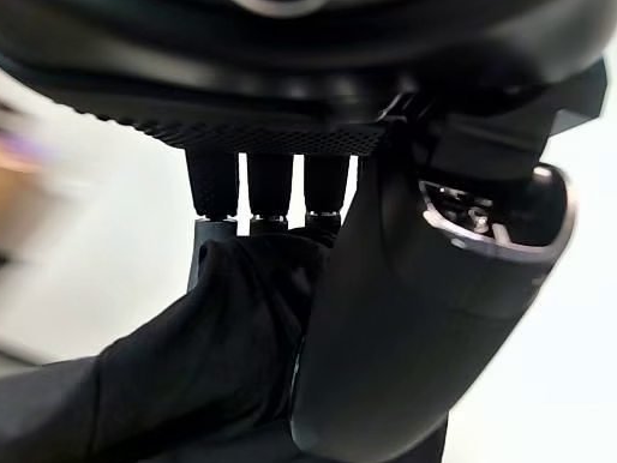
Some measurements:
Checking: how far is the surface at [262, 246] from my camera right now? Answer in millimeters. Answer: 116 mm.
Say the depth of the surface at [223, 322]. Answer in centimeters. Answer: 10.4 cm.
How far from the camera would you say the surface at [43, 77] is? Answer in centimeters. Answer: 5.5 cm.
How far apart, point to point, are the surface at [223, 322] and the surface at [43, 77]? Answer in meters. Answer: 0.071 m.
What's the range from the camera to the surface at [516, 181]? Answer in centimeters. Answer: 6.3 cm.
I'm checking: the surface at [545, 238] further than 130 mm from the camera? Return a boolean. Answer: False
